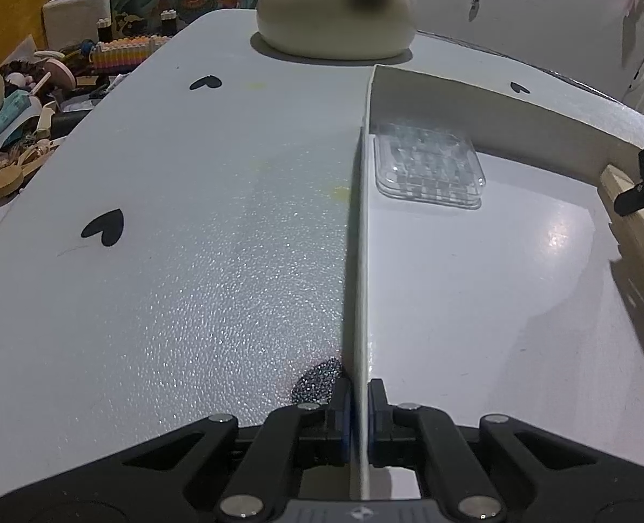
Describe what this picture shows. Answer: A black two-jaw gripper straddles the wall of a shallow white box on a pale table with dark heart shapes, with a clear plastic piece in the box, a rounded cream object behind it and clutter at the far left.
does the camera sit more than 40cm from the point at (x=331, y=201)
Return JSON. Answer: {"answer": false}
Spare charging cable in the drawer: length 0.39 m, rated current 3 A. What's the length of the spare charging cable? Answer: 0.39 m
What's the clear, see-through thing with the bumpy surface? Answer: It's a small clear plastic tray or case with rows of molded compartments.
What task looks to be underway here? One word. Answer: Grasping
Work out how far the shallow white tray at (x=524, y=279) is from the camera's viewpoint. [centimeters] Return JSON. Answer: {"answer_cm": 20.9}
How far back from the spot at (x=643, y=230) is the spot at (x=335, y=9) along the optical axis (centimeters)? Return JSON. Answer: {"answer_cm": 10.6}
